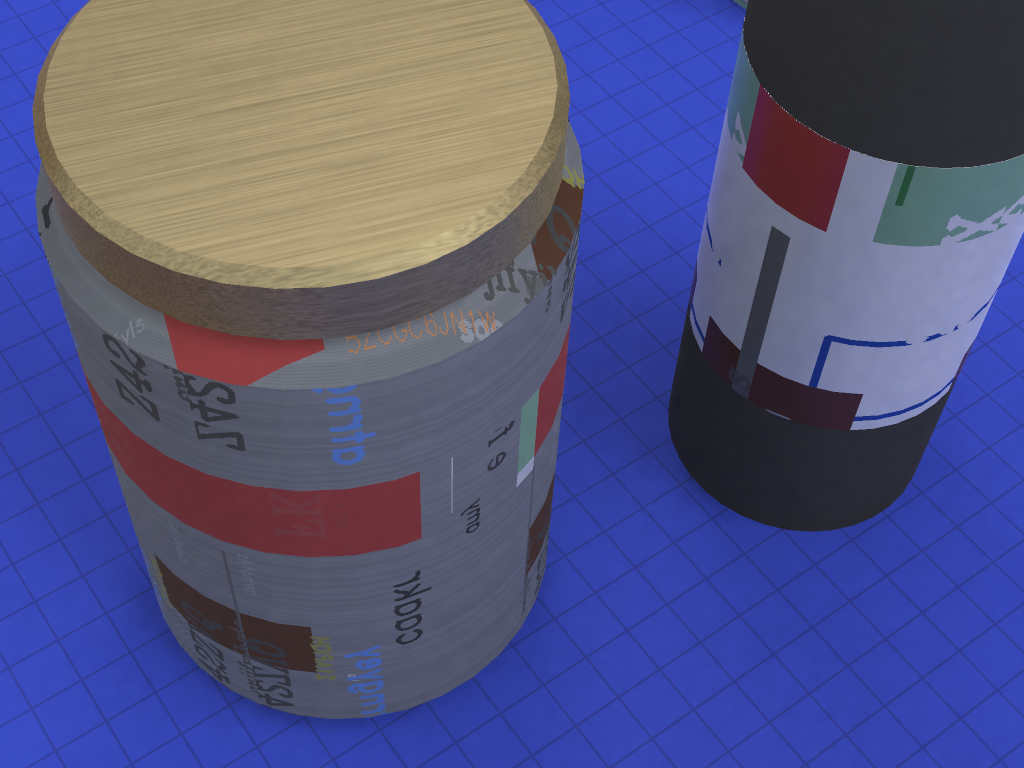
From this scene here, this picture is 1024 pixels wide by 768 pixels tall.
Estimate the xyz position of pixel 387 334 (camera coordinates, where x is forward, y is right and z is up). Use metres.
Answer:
(0.214, -0.018, 0.007)

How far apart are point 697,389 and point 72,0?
9.19 inches

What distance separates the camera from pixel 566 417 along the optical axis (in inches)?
14.01

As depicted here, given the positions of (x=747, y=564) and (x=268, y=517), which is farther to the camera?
(x=747, y=564)

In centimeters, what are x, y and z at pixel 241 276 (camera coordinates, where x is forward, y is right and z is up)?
(20.1, -3.6, 1.4)

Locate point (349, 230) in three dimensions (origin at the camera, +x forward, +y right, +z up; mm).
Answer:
(205, -22, 21)

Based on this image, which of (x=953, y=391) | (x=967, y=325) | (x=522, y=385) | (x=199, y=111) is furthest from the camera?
(x=953, y=391)

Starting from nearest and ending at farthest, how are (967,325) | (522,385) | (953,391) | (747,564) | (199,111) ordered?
(199,111) → (522,385) → (967,325) → (747,564) → (953,391)

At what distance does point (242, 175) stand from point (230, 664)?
12.0 centimetres

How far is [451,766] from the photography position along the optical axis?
303 millimetres

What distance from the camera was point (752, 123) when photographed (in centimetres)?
26.5

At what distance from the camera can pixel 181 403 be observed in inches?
8.73

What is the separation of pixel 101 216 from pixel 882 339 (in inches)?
5.86

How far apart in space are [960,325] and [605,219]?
0.13 meters

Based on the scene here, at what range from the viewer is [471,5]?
234mm

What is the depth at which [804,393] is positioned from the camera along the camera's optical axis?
0.984 feet

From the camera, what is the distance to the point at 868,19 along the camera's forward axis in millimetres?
230

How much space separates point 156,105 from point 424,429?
0.203 feet

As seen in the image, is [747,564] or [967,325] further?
[747,564]

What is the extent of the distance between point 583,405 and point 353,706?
9.7 cm

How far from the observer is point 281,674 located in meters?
0.29

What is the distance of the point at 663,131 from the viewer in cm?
41.5
